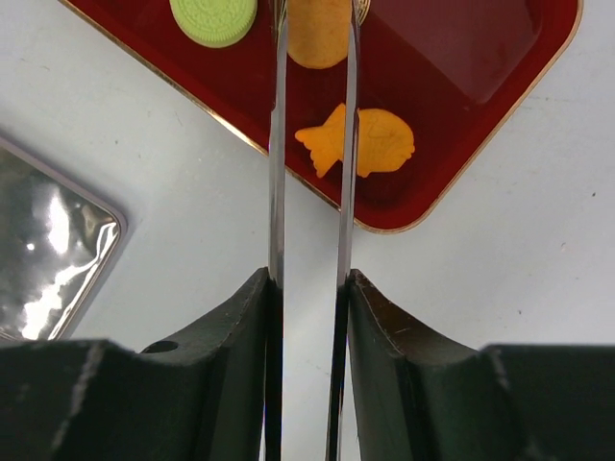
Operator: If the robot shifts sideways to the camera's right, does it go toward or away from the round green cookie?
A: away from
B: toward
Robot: A
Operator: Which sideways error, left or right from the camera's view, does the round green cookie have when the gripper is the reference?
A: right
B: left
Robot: B
